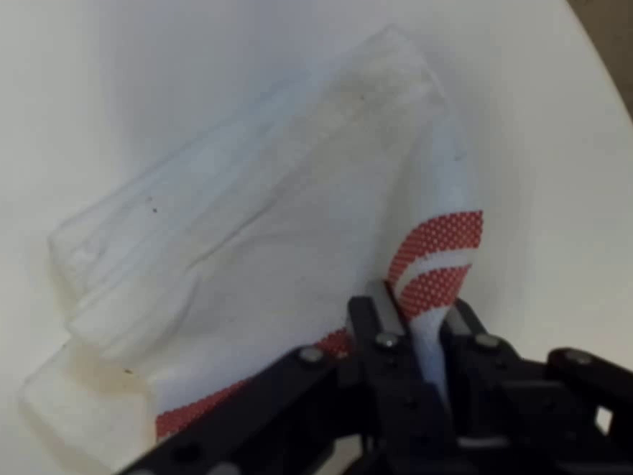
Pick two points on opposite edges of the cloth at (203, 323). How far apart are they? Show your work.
True size ~ 17.9 cm
Edge pixels: (38, 415), (472, 176)
Apparent size = sqrt((472 - 38)**2 + (415 - 176)**2) = 495 px
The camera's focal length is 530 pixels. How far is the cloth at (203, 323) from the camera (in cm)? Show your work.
Depth = focal length * true size / apparent size = 530 * 17.9 / 495 = 19.2 cm
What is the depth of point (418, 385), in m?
0.105
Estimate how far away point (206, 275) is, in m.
0.182
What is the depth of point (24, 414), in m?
0.203
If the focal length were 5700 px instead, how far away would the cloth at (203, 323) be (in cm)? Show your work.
Depth = focal length * true size / apparent size = 5700 * 17.9 / 495 = 206.1 cm
